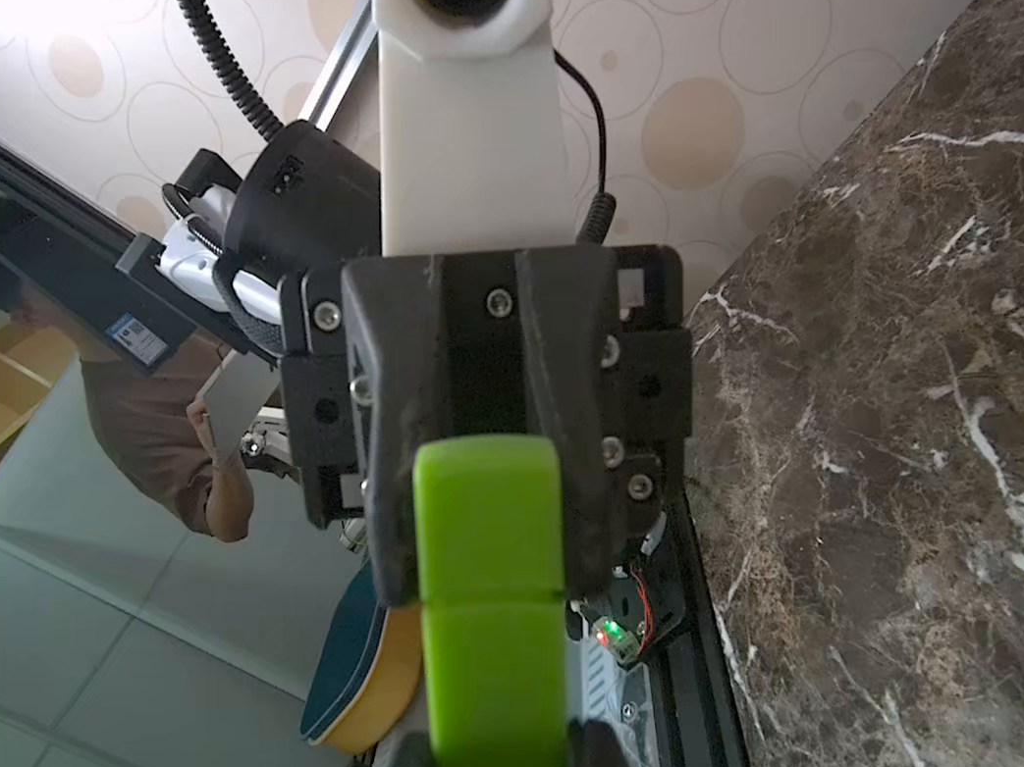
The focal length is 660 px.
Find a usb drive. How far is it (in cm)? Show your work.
Pixel: (488, 617)
Endpoints: (424, 657), (565, 650)
Span in the image = sqrt((565 - 424)^2 + (657 - 650)^2) = 141 px
Actual span: about 1.8 cm
Depth = focal length * actual span / span in the image = 660 * 1.8 / 141 = 8.4 cm
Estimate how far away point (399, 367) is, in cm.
11.3
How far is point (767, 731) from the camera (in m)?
0.347
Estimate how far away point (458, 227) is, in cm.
15.5
